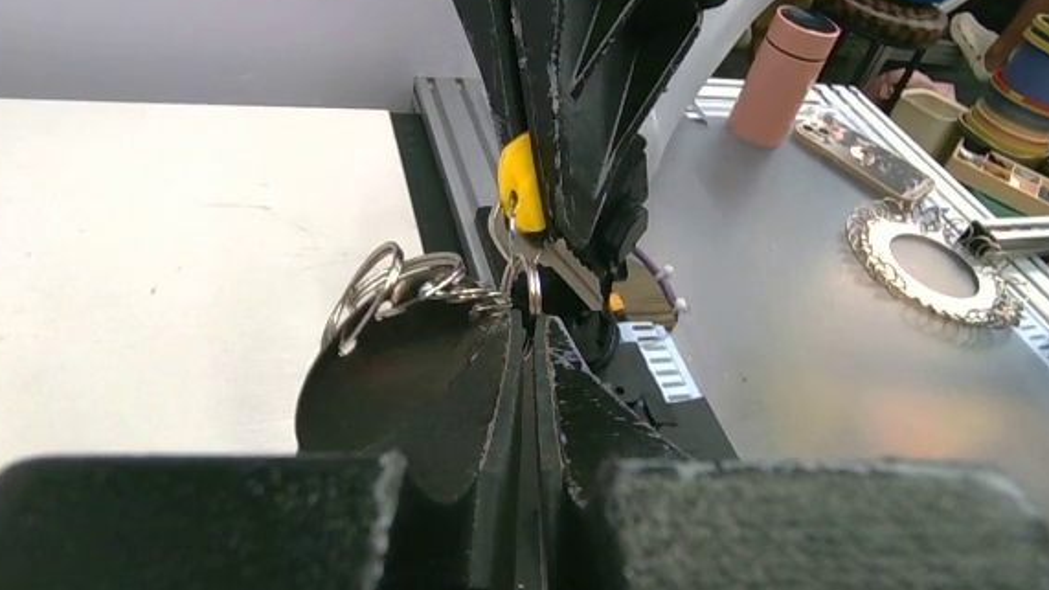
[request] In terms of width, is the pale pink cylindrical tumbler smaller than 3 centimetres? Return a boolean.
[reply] false
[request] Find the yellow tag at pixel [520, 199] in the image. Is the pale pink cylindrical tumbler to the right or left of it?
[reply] right
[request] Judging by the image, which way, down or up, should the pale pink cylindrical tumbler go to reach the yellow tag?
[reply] down
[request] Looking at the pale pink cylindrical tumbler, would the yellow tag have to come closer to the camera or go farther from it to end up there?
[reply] farther
